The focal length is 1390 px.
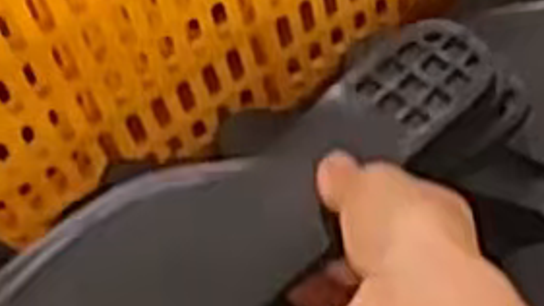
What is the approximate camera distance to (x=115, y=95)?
710mm

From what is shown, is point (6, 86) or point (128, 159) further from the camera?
point (128, 159)

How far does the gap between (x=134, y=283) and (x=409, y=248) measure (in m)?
0.130

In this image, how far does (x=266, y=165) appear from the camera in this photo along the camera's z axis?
0.586 meters

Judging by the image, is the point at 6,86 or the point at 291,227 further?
the point at 6,86

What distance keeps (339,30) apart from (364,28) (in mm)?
18

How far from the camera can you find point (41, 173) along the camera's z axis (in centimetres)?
73.9

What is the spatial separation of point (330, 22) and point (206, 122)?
88mm

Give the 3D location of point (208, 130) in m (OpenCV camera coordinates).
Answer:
(-0.035, -0.012, 0.773)

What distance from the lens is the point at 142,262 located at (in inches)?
22.62

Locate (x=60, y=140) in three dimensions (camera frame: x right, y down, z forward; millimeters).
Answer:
(-107, -7, 725)

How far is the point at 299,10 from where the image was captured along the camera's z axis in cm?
74.9

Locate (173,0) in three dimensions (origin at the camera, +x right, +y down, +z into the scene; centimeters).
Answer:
(-4.7, -7.3, 67.1)

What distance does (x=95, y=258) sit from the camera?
0.574m

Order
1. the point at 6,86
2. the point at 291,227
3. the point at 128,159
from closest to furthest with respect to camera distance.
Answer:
1. the point at 291,227
2. the point at 6,86
3. the point at 128,159

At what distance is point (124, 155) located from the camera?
0.745 metres

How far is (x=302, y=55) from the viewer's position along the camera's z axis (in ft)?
2.563

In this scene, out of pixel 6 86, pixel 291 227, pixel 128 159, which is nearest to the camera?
pixel 291 227

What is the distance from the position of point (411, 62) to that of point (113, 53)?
15.3 centimetres

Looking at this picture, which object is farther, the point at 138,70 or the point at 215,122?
the point at 215,122

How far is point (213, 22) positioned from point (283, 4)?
0.047 metres

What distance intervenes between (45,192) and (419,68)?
23.1 centimetres

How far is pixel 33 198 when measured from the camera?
74.3cm
